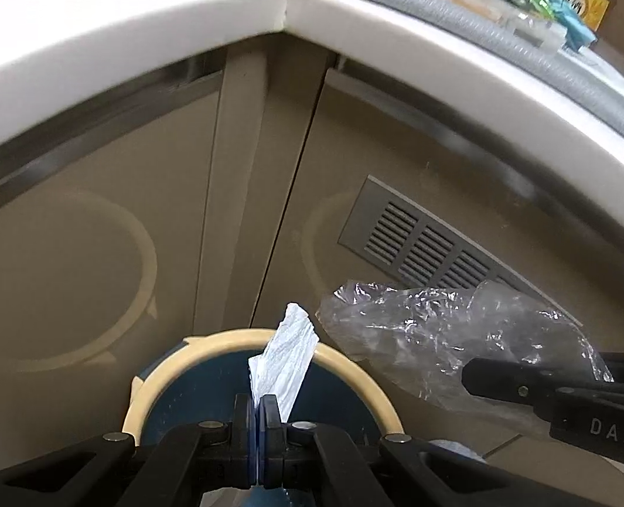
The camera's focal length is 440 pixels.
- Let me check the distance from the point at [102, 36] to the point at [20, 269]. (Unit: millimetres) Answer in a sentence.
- The segment joining the point at [102, 36] and the point at [20, 269] has a length of 128 millimetres.
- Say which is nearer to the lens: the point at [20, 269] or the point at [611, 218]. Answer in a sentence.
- Of the point at [20, 269] and the point at [611, 218], the camera is closer to the point at [20, 269].
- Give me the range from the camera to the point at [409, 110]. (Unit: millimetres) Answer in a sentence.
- The distance from the camera to the point at [409, 110] comes out to 304 millimetres.
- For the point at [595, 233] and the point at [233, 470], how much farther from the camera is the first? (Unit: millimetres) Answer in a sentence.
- Taking the point at [233, 470] as the reference, the point at [595, 233] is farther away by 181 millimetres.
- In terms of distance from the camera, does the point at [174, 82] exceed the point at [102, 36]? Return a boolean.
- True
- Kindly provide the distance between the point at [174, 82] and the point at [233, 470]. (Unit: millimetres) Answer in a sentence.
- Measured point to point, the point at [174, 82] and the point at [233, 470] are 219 millimetres apart.
